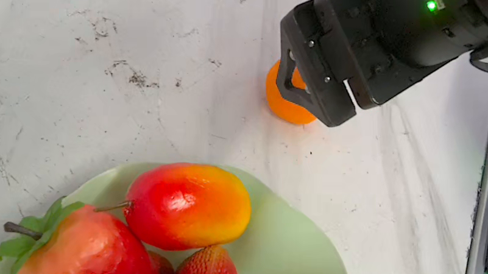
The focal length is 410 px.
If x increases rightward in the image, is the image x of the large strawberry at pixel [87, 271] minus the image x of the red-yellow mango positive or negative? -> negative
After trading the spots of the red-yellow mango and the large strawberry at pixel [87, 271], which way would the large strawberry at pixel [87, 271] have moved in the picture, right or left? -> right
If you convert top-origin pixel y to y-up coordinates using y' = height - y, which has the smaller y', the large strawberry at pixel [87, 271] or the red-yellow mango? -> the large strawberry
